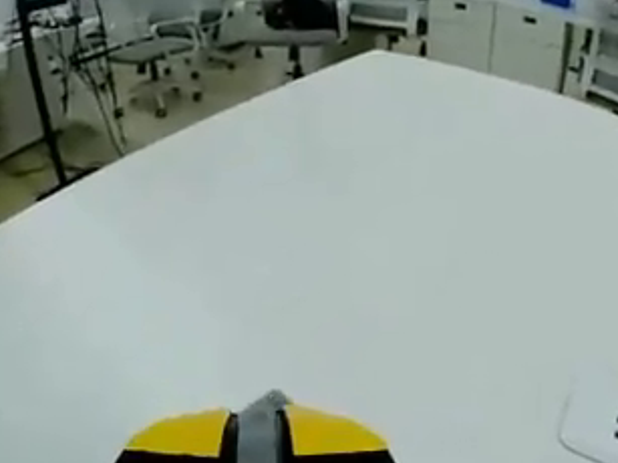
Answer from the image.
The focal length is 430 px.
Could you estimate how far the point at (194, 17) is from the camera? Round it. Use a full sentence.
In camera coordinates, the point at (194, 17) has a depth of 274 cm.

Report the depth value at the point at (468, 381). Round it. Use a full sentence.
Seen from the camera, the point at (468, 381) lies at a depth of 22 cm.

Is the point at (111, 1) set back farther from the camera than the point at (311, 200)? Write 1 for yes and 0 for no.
1

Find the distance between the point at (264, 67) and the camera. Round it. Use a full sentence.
The point at (264, 67) is at a depth of 348 cm.

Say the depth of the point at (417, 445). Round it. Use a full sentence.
The estimated depth of the point at (417, 445) from the camera is 19 cm.

